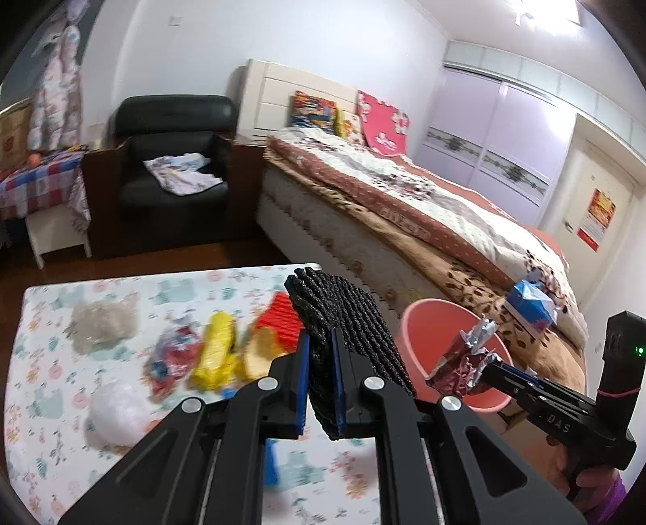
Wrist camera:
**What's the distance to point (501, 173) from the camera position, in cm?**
201.4 centimetres

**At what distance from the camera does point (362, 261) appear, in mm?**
795 millimetres

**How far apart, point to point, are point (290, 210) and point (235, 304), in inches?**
32.1 inches

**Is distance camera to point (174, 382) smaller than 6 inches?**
no

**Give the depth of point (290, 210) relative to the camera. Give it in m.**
1.076 metres

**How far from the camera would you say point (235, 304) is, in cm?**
32.8 centimetres

